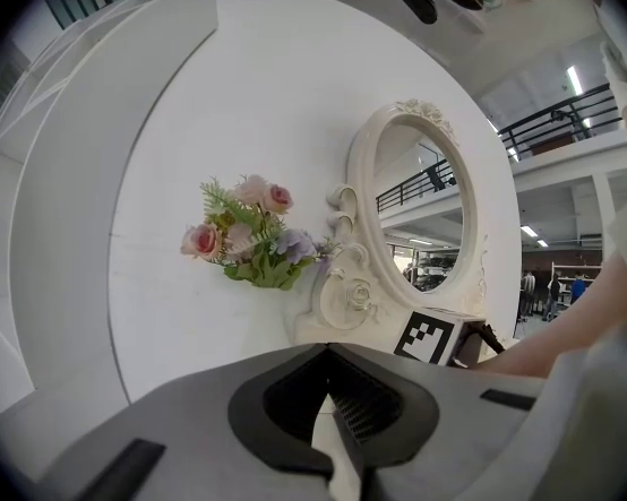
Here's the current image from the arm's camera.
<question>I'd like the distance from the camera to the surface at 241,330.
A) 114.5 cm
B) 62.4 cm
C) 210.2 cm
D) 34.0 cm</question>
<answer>D</answer>
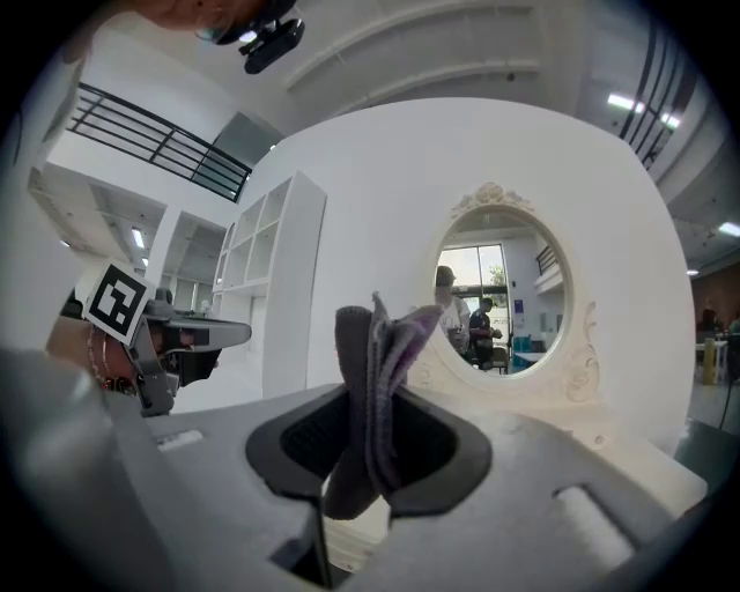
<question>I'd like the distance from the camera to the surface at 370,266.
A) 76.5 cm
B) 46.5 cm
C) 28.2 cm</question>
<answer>A</answer>
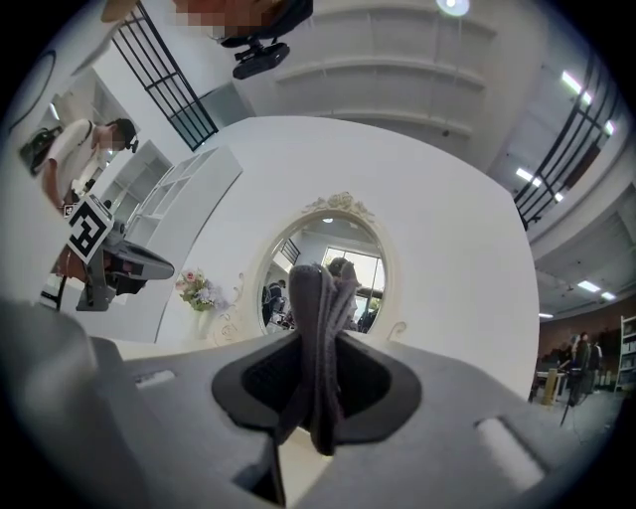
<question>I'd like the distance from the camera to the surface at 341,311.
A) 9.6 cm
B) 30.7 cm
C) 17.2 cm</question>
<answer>A</answer>
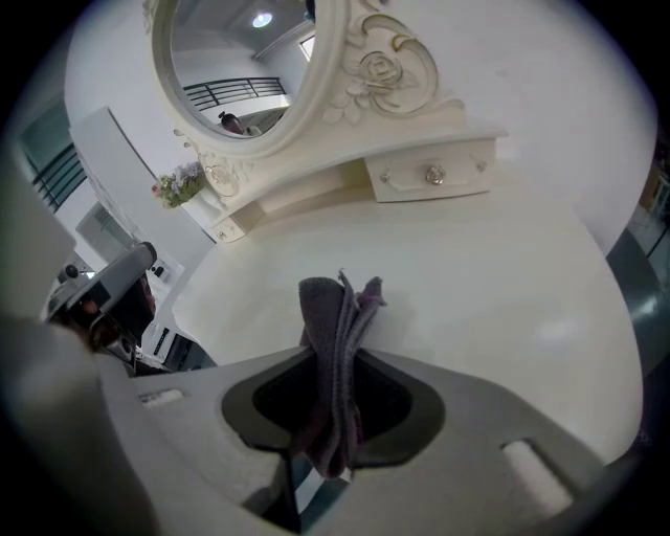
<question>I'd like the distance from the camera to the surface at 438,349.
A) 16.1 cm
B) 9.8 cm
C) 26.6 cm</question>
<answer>B</answer>
